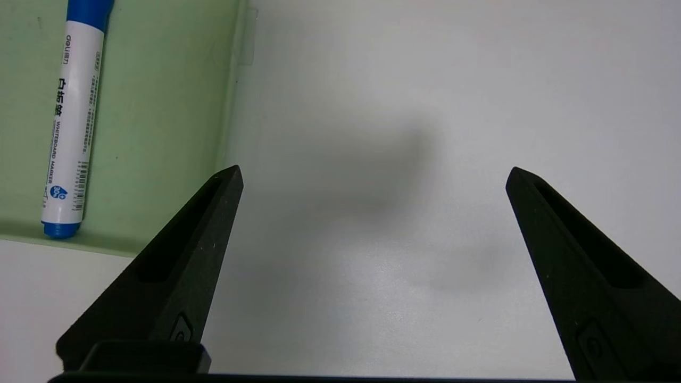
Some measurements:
Query: How far is the point at (467, 240) from where the picture was taken? Answer in centimeters.
Result: approximately 20.0 centimetres
Query: Of the point at (609, 325) and the point at (341, 149), which lies nearer to the camera?
Result: the point at (609, 325)
Query: Tell me which of the point at (139, 305) and the point at (644, 106) is more distant from the lens.
Result: the point at (644, 106)
Query: What's the camera's distance to the point at (173, 209)? Answer in centimeters.
Result: approximately 18.9 centimetres
